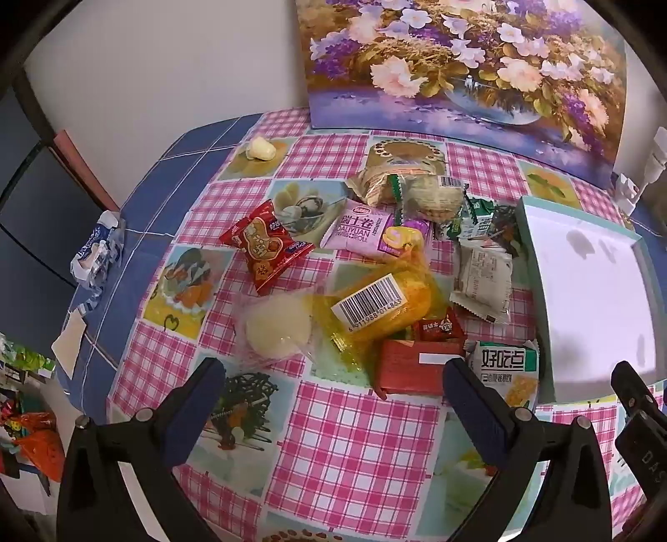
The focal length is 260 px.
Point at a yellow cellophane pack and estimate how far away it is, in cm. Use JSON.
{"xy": [384, 308], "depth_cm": 17.9}
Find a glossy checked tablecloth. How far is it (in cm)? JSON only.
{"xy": [359, 450], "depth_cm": 17.6}
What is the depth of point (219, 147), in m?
0.439
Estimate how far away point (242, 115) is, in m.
0.502
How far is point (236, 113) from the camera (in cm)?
49.8
